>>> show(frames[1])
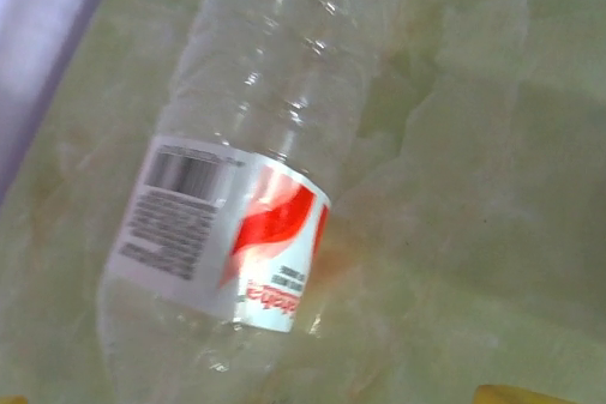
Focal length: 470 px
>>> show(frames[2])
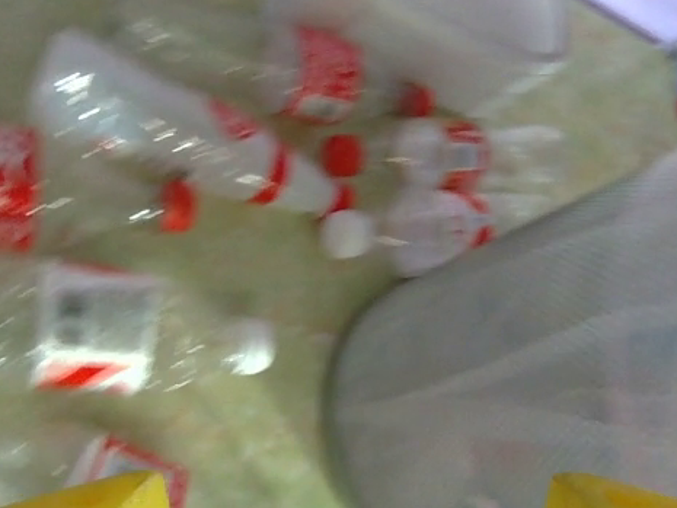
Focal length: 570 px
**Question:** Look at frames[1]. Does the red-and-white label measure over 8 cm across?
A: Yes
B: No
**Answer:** B

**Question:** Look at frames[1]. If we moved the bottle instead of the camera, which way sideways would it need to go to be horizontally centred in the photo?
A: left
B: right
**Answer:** B

